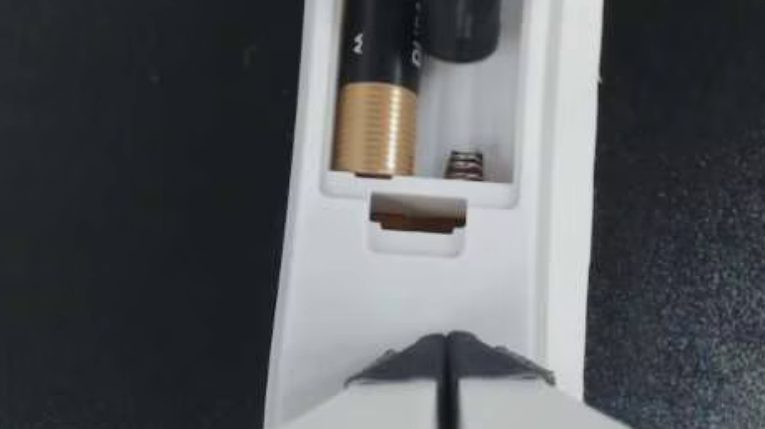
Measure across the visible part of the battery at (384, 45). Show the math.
Physical size: about 1.3 cm
Edges: (343, 42), (419, 48)
Apparent size = sqrt((419 - 343)^2 + (48 - 42)^2) = 76 px
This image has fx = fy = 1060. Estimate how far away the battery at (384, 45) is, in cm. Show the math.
Depth = focal length * physical size / apparent size = 1060 * 1.3 / 76 = 18.1 cm
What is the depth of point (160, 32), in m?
0.198
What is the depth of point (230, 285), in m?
0.192
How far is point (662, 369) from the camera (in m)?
0.192
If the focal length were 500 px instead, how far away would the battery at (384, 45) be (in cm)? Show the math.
Depth = focal length * physical size / apparent size = 500 * 1.3 / 76 = 8.6 cm
